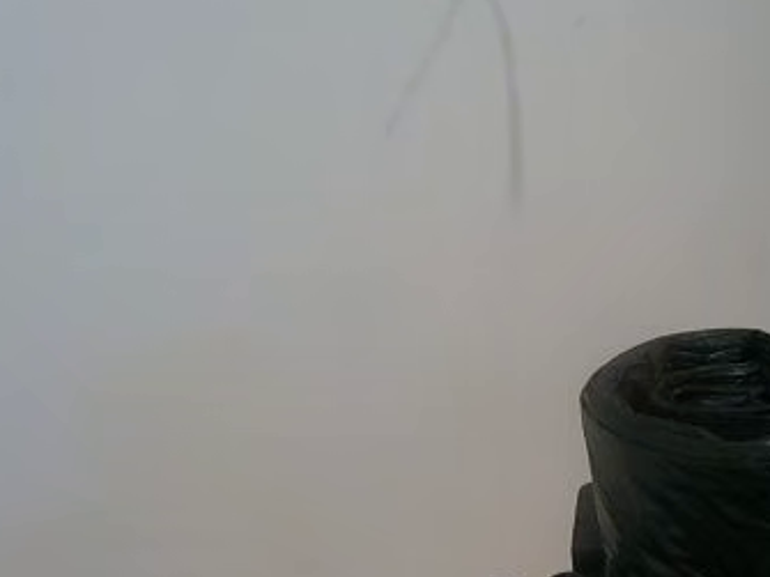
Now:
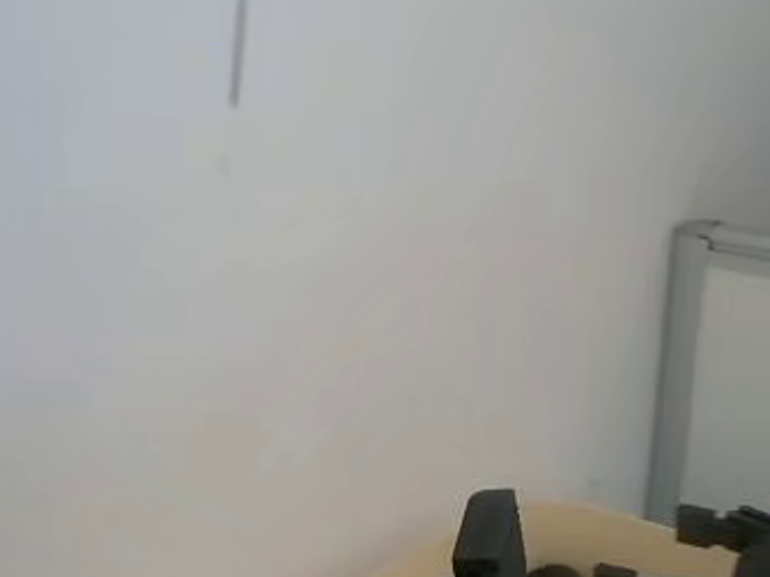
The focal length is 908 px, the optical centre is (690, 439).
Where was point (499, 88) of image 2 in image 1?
[714, 145]
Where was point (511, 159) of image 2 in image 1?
[731, 203]
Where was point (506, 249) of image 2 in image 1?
[736, 282]
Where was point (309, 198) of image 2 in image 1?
[575, 272]
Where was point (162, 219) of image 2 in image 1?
[474, 310]
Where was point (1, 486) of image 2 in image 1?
[391, 530]
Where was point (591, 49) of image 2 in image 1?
out of view
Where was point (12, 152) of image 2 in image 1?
[377, 282]
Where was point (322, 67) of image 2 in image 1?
[574, 164]
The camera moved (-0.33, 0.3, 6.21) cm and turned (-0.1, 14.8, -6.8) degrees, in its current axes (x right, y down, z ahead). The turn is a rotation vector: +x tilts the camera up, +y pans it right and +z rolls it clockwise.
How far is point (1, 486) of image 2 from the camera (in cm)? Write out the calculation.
Same point in image 1: (391, 530)
Lens distortion: too large to triangulate
Depth ≈ 34.7 cm
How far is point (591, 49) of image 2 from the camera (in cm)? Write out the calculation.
Same point in image 1: out of view, so can't triangulate
Depth ≈ 59.7 cm
